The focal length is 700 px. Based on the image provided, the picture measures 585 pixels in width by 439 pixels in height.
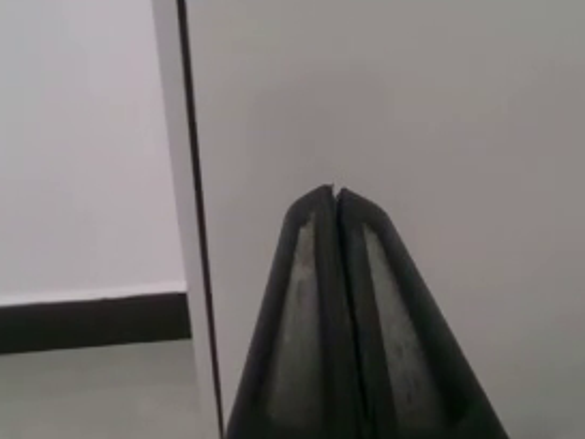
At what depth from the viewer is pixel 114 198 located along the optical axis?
58.5 cm

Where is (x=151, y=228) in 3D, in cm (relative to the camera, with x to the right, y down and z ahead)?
(-12.4, 0.7, 61.0)

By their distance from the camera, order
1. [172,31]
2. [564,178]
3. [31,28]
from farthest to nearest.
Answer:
[31,28] > [564,178] > [172,31]

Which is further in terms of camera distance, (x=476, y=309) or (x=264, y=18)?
(x=476, y=309)

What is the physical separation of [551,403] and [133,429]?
1.224ft

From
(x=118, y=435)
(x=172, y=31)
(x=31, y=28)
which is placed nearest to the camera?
(x=172, y=31)

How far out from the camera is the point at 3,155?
21.48 inches

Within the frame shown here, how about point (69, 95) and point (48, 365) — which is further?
point (48, 365)

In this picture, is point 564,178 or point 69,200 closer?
point 564,178

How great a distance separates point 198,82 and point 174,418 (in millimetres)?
460

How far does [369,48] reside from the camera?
246 millimetres

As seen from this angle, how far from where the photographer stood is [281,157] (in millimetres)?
269

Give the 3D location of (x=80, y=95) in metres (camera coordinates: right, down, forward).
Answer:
(-0.158, -0.092, 0.522)

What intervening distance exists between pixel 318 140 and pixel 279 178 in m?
0.02

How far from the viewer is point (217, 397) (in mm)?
360

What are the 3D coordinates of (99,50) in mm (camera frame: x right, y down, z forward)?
(-138, -121, 501)

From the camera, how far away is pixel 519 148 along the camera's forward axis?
28.6 centimetres

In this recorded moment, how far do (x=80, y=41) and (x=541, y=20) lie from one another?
34.5 centimetres

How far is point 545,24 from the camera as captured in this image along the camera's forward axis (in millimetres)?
251

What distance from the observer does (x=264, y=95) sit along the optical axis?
0.824ft

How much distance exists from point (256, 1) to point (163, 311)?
480 mm

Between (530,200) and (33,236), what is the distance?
441mm

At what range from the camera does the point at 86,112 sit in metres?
0.53
